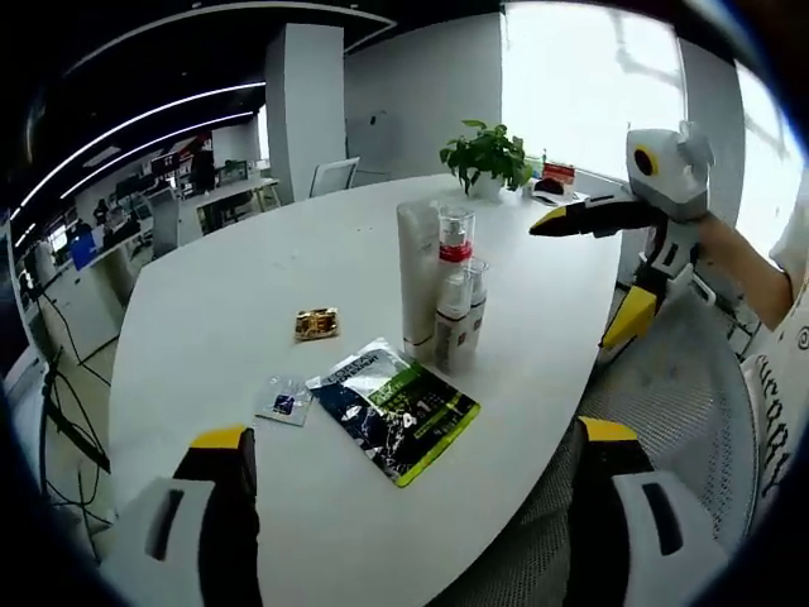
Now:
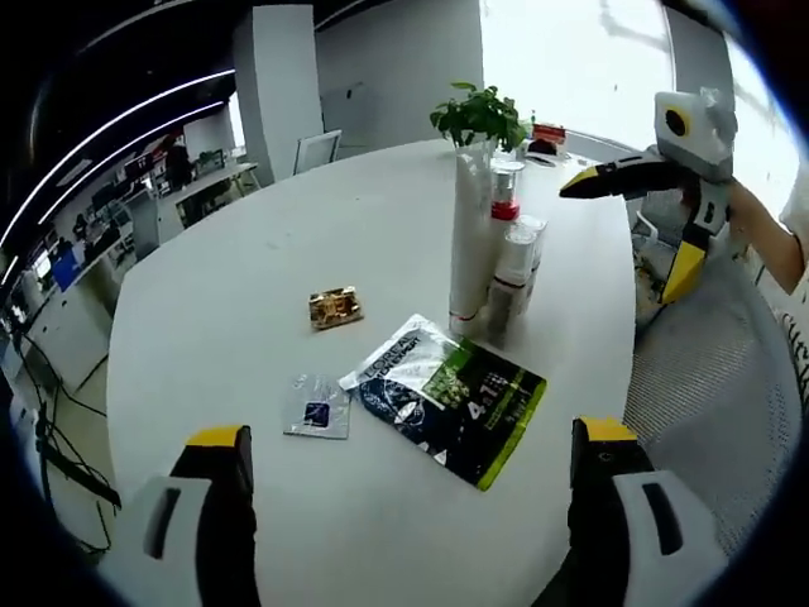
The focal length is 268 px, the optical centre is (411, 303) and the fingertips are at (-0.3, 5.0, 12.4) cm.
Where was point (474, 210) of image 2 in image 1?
[417, 254]
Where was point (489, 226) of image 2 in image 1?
[436, 267]
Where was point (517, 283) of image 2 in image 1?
[454, 317]
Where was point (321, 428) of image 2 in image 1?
[285, 415]
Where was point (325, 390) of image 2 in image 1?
[294, 388]
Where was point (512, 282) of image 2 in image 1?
[450, 316]
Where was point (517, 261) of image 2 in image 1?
[454, 298]
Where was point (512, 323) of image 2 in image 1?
[454, 352]
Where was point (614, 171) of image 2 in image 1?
[584, 210]
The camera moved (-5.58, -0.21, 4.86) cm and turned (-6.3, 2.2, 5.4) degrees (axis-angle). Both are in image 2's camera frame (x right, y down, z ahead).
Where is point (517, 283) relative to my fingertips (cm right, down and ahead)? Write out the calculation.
Same point in image 1: (454, 317)
Lens distortion: too large to triangulate
Depth by eye ≈ 20.4 cm
Right of the camera ≈ 8.6 cm
Down from the camera ≈ -1.5 cm
Offset = (right, down, depth) - fingertips = (8.6, -1.5, 20.4) - (-0.3, 5.0, 12.4) = (8.9, -6.5, 8.0) cm
Between the fingers? no
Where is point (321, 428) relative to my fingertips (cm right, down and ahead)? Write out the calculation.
Same point in image 1: (285, 415)
Lens distortion: too large to triangulate
Depth by eye ≈ 20.4 cm
Right of the camera ≈ -7.7 cm
Down from the camera ≈ 10.8 cm
Offset = (right, down, depth) - fingertips = (-7.7, 10.8, 20.4) - (-0.3, 5.0, 12.4) = (-7.4, 5.8, 8.0) cm
Between the fingers? no
